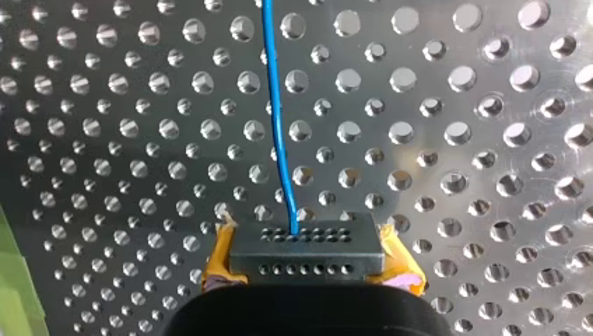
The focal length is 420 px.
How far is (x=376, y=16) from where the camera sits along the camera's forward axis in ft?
0.483

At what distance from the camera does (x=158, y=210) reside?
0.682ft

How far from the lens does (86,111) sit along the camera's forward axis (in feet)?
0.635

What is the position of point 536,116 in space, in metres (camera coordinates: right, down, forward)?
(0.083, -0.022, 0.148)

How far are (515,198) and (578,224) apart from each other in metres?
0.025

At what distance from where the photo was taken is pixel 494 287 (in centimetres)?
18.0

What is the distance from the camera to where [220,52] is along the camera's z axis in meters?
0.167

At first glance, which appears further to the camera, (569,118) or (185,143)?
(185,143)

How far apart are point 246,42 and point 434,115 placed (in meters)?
0.076

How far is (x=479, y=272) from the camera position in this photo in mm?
178

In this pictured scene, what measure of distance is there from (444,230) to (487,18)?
8.2cm

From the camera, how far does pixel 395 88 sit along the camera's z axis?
156 mm

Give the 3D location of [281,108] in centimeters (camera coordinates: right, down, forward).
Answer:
(-0.7, -2.9, 17.0)

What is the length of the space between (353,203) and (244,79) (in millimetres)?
69

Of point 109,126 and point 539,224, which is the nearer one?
point 539,224

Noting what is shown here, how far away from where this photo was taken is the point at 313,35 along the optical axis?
155mm

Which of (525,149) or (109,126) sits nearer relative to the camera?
(525,149)

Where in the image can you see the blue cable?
(276, 105)
